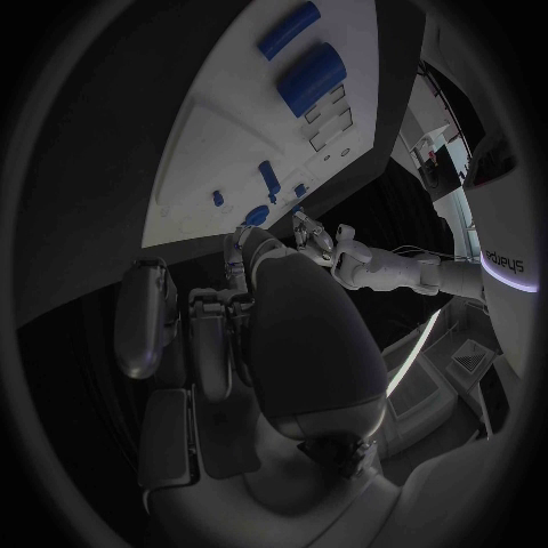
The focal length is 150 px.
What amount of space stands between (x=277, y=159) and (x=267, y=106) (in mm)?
74

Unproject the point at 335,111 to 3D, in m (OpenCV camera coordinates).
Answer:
(0.079, -0.157, 0.137)

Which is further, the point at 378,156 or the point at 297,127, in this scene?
the point at 378,156

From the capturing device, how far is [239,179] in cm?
19.3

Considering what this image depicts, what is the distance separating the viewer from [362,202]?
1.002m

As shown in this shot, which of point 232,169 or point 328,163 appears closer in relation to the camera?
point 232,169

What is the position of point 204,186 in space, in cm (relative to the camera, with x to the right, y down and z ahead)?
(-7.8, -8.4, 16.6)

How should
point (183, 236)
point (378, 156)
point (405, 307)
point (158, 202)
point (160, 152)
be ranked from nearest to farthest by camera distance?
point (160, 152) < point (158, 202) < point (183, 236) < point (378, 156) < point (405, 307)

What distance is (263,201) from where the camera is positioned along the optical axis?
303 millimetres

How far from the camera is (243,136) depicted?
0.132 metres

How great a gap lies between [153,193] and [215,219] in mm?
136

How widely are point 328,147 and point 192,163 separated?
0.729 feet

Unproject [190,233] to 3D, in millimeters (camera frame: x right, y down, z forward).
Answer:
(-150, -60, 265)

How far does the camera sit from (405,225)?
3.432 ft

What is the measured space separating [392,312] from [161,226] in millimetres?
1460

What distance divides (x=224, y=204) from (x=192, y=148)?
12.5 centimetres

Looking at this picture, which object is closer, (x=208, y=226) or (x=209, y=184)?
(x=209, y=184)

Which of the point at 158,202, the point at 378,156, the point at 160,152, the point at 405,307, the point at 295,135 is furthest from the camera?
the point at 405,307

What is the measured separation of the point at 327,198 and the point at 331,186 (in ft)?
0.282

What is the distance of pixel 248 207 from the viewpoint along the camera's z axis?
0.966 feet

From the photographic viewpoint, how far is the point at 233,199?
0.767ft

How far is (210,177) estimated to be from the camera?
0.159 meters

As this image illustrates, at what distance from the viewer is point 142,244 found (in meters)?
0.203
